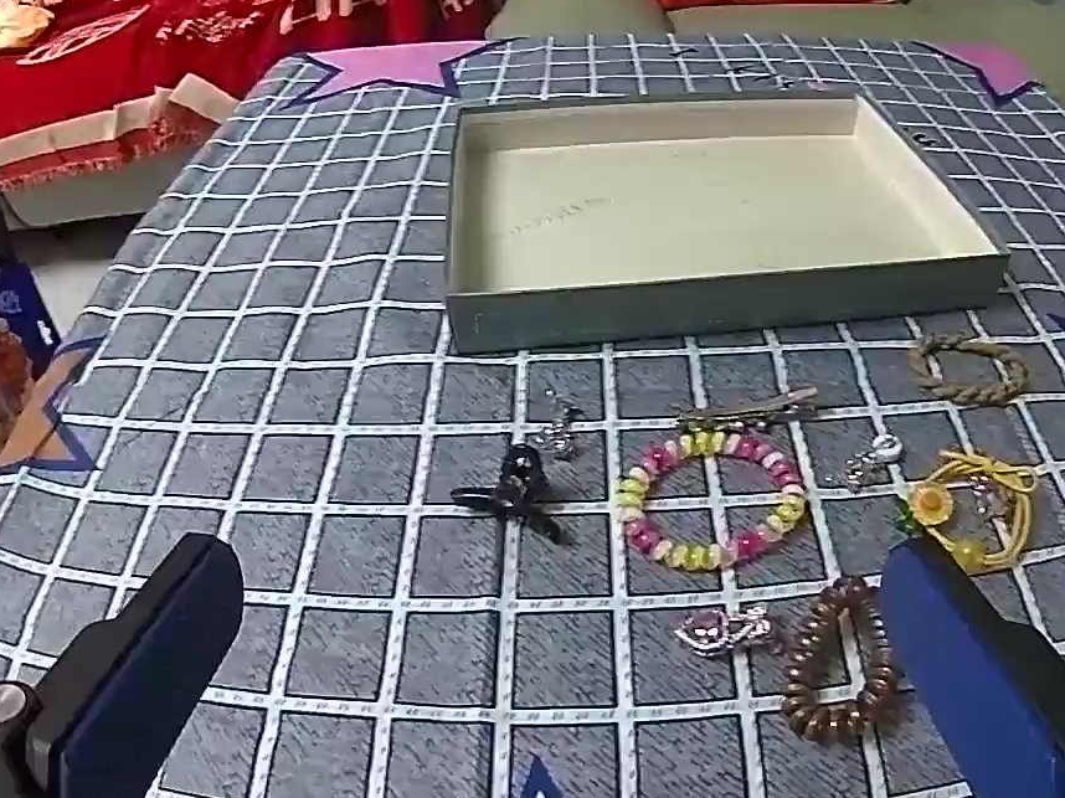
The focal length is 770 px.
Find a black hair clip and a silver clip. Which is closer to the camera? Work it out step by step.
Black hair clip: at (519, 493), depth: about 27.8 cm
Silver clip: at (795, 403), depth: about 32.1 cm
Compare the depths: 27.8 < 32.1
Closer: black hair clip
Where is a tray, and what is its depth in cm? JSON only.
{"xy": [711, 214], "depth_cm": 43.9}
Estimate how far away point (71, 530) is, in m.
0.28
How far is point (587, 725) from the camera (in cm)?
22.0
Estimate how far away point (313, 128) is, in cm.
57.1
